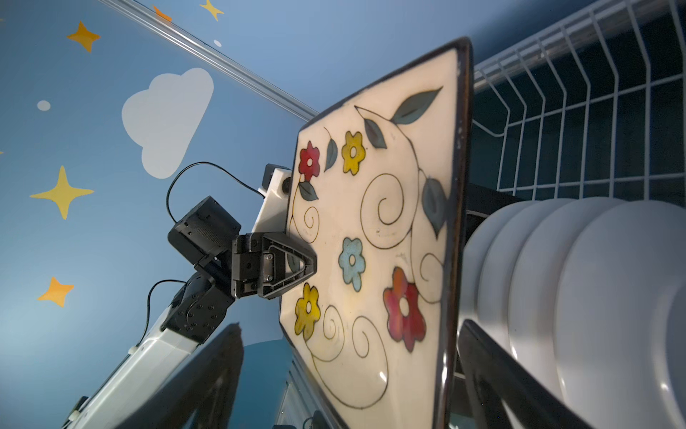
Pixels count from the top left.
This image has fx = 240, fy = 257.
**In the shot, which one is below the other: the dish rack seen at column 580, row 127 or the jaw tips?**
The jaw tips appear below the dish rack seen at column 580, row 127 in the shot.

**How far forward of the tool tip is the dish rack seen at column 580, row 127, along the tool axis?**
That'd be 26.8 cm.

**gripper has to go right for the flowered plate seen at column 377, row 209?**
Yes.

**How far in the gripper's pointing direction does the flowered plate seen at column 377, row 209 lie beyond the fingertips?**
8.3 cm in the pointing direction.

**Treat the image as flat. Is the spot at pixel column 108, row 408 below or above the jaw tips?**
In the image, the spot at pixel column 108, row 408 is below the jaw tips.

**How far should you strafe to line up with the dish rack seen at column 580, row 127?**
From here, 32.8 cm right.

